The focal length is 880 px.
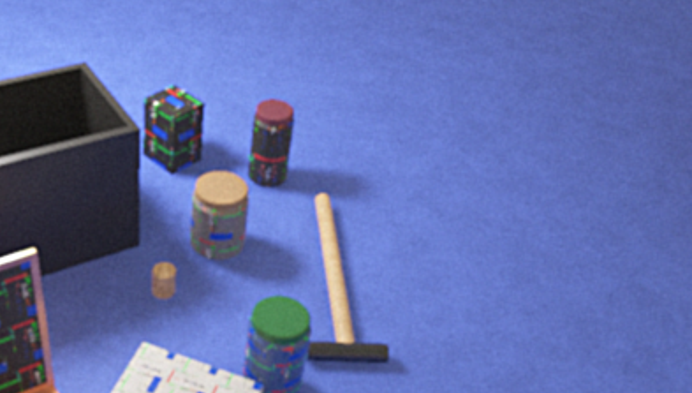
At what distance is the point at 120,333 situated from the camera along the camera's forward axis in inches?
47.10

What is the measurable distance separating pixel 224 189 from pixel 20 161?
1.015ft

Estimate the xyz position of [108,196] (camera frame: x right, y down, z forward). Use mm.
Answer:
(-342, 0, 1241)

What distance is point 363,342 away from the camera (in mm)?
1228

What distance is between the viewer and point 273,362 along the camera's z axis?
1082 millimetres

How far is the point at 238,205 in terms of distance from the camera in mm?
1289

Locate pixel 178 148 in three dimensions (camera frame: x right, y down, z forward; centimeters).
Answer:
(-28.2, -8.0, 146.5)

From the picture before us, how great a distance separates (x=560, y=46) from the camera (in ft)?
6.774

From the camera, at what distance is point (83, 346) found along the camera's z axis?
3.833 feet

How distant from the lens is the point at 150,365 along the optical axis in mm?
1087

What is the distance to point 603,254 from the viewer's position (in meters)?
1.499

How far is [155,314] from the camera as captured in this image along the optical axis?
1.235 metres

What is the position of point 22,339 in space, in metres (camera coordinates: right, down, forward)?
(-0.390, 0.173, 1.029)
